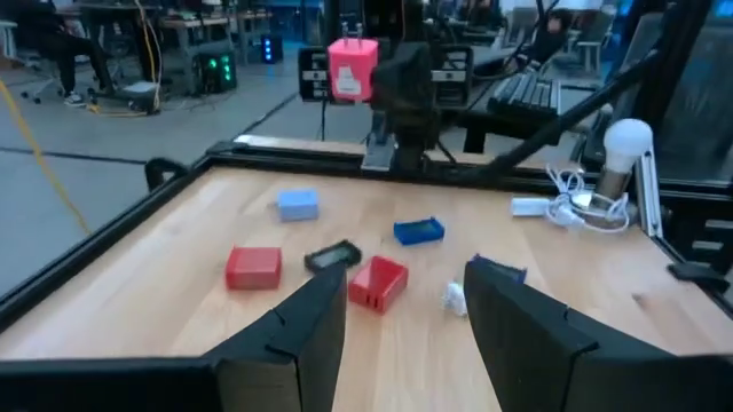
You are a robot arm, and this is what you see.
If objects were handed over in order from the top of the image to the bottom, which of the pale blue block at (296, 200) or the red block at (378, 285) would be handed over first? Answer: the pale blue block
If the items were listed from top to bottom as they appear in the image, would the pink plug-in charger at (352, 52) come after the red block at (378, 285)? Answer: no
